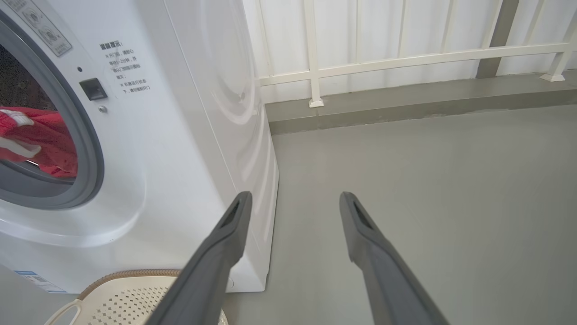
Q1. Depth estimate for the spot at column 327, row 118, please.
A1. 110.9 cm

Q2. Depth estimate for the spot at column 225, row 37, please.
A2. 38.8 cm

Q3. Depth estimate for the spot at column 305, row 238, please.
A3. 62.9 cm

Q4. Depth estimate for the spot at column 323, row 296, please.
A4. 49.6 cm

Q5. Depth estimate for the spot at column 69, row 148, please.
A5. 37.5 cm

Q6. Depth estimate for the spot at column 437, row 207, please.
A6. 64.1 cm

